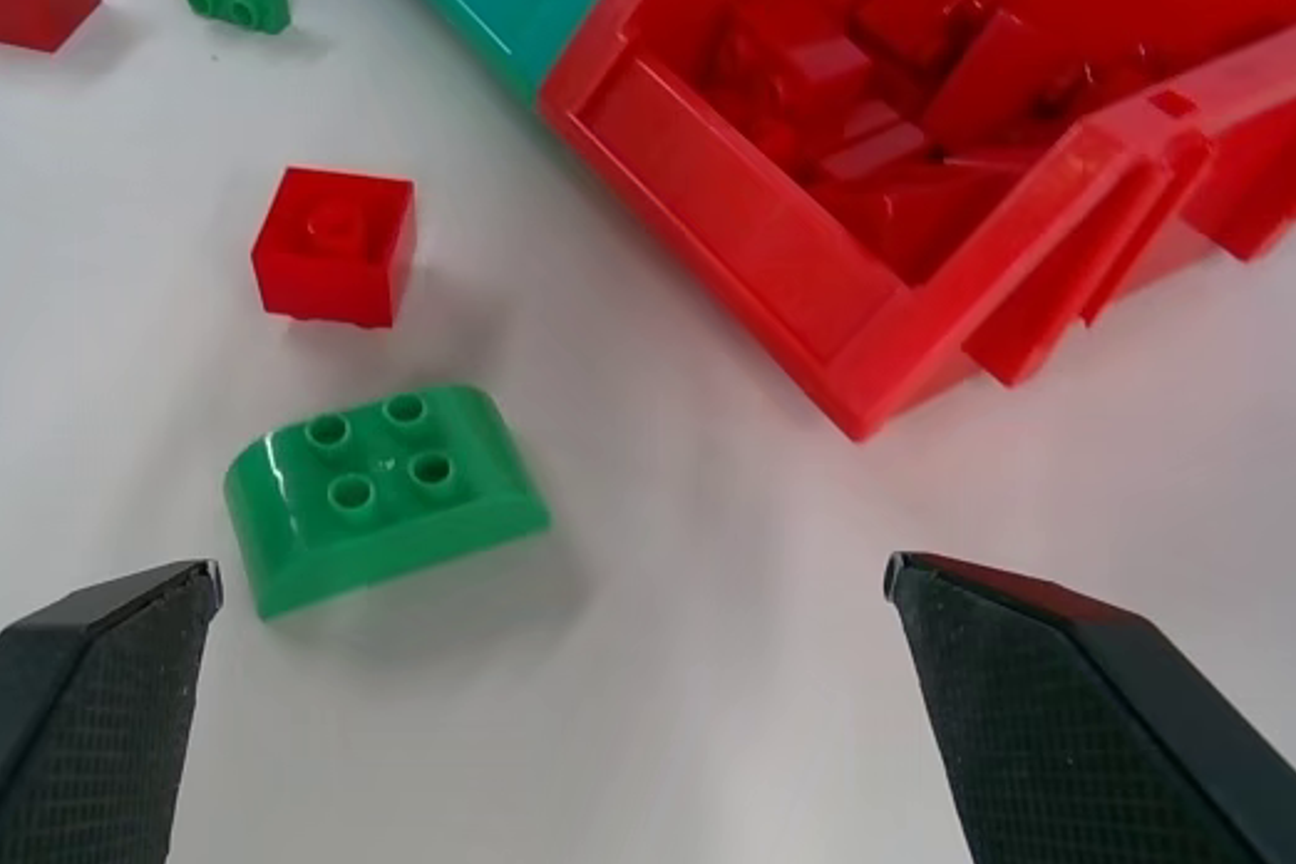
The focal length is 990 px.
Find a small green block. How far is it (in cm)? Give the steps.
Location: (373, 492)
Endpoints: (239, 533), (514, 448)
Span in pixels = √((514 - 239)² + (533 - 448)²) = 288 px
Real span ≈ 5.7 cm
Depth = focal length × real span / span in pixels = 990 × 5.7 / 288 = 19.6 cm
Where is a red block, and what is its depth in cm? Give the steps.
Location: (336, 244)
Endpoints: (326, 320), (343, 174)
Span in pixels = √((343 - 326)² + (320 - 174)²) = 147 px
Real span ≈ 3.5 cm
Depth = focal length × real span / span in pixels = 990 × 3.5 / 147 = 23.6 cm
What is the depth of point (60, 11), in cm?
29.4
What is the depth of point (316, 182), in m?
0.23
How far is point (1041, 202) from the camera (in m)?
0.17
